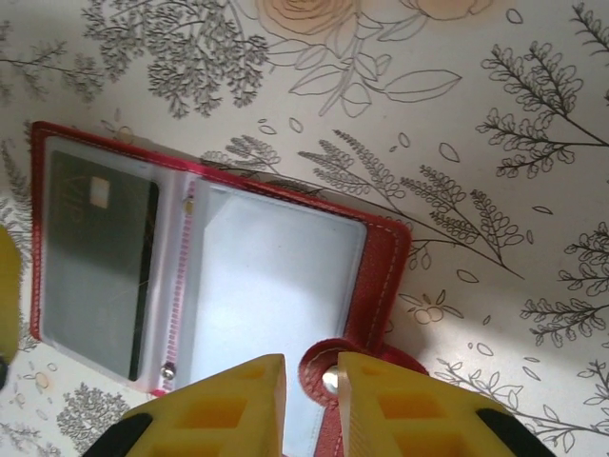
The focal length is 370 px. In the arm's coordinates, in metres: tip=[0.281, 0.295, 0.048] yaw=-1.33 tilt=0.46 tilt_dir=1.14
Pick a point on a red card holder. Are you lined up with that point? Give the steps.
Red card holder: pixel (58, 147)
Spot straight below the gripper: (334, 337)
Offset right in the picture: about -0.115 m
Offset up in the picture: about 0.061 m
Picture right, in the arm's axes = (cos(yaw), sin(yaw)) = (cos(-1.33), sin(-1.33)) = (0.238, -0.971)
Picture up, in the arm's axes = (-sin(yaw), cos(yaw)) = (0.971, 0.238)
Move = offset right * picture right + offset up * picture up = -0.115 * (0.238, -0.971) + 0.061 * (0.971, 0.238) = (0.032, 0.126) m
Goal = tip + move = (0.281, 0.295) + (0.032, 0.126) = (0.313, 0.421) m
Distance to move = sqrt(0.032^2 + 0.126^2) = 0.130 m
Lined up (within 0.02 m)? 0.130 >= 0.02, so no
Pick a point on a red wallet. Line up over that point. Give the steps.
Red wallet: pixel (181, 270)
Spot straight below the gripper: (334, 337)
Offset right in the picture: about -0.065 m
Offset up in the picture: about 0.013 m
Picture right, in the arm's axes = (cos(yaw), sin(yaw)) = (cos(-1.33), sin(-1.33)) = (0.238, -0.971)
Picture up, in the arm's axes = (-sin(yaw), cos(yaw)) = (0.971, 0.238)
Move = offset right * picture right + offset up * picture up = -0.065 * (0.238, -0.971) + 0.013 * (0.971, 0.238) = (-0.003, 0.066) m
Goal = tip + move = (0.281, 0.295) + (-0.003, 0.066) = (0.278, 0.361) m
Distance to move = sqrt((-0.003)^2 + 0.066^2) = 0.066 m
Already lined up (within 0.02 m)? 0.066 >= 0.02, so no
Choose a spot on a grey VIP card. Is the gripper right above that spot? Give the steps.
Grey VIP card: pixel (102, 207)
Spot straight below the gripper: (334, 337)
Offset right in the picture: about -0.094 m
Offset up in the picture: about 0.037 m
Picture right, in the arm's axes = (cos(yaw), sin(yaw)) = (cos(-1.33), sin(-1.33)) = (0.238, -0.971)
Picture up, in the arm's axes = (-sin(yaw), cos(yaw)) = (0.971, 0.238)
Move = offset right * picture right + offset up * picture up = -0.094 * (0.238, -0.971) + 0.037 * (0.971, 0.238) = (0.014, 0.100) m
Goal = tip + move = (0.281, 0.295) + (0.014, 0.100) = (0.295, 0.395) m
Distance to move = sqrt(0.014^2 + 0.100^2) = 0.101 m
Lined up (within 0.02 m)? 0.101 >= 0.02, so no
